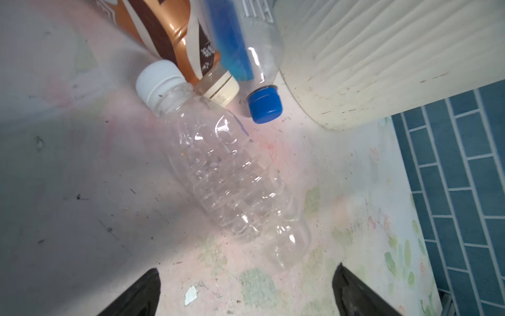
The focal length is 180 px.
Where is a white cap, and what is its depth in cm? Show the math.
Pixel: (160, 77)
Opposite edges: (140, 96), (176, 66)
Apparent size = √((176 − 140)² + (96 − 66)²) = 47 px
True size ≈ 3.1 cm
Distance from the camera = focal length × true size / apparent size = 180 × 3.1 / 47 = 11.9 cm
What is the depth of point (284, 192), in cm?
20.9
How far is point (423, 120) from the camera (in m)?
0.45
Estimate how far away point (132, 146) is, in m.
0.13
